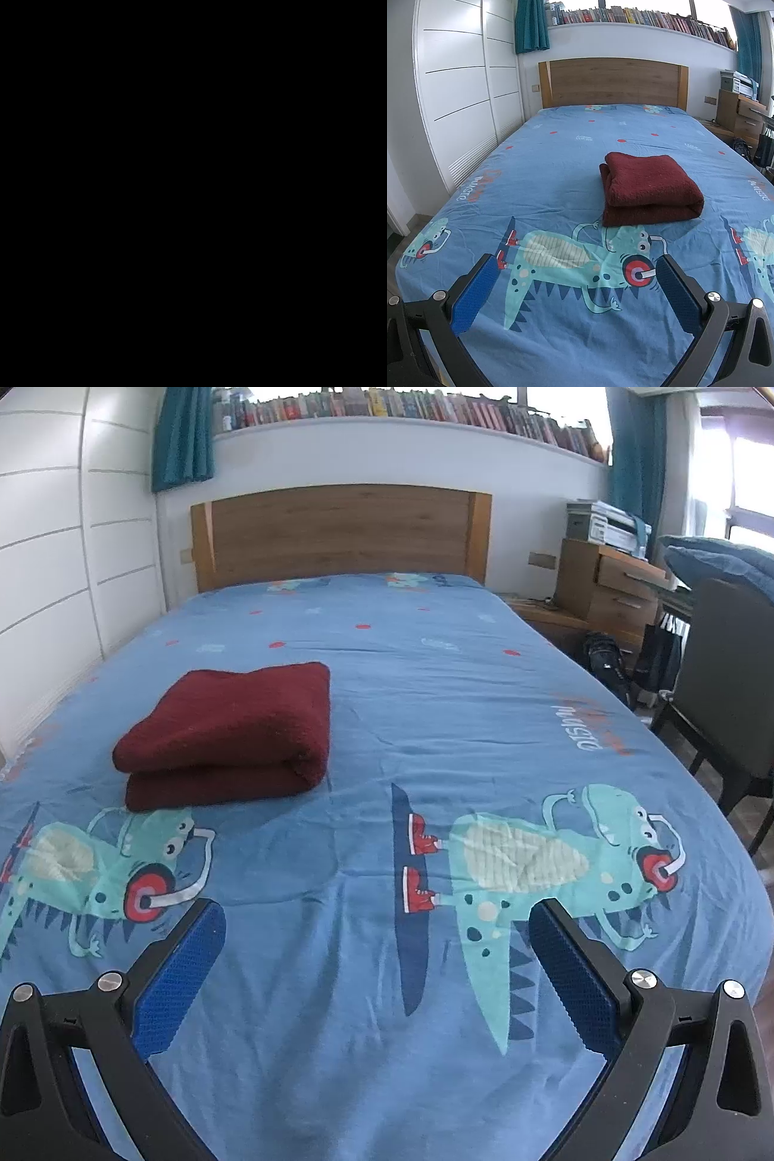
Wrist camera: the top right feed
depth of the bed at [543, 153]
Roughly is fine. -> It's about 71 centimetres away.
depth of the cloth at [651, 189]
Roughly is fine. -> It's about 35 centimetres away.
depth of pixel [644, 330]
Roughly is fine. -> It's about 20 centimetres away.
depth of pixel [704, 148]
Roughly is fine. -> It's about 76 centimetres away.
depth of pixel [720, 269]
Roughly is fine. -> It's about 26 centimetres away.
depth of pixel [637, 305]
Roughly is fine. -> It's about 23 centimetres away.
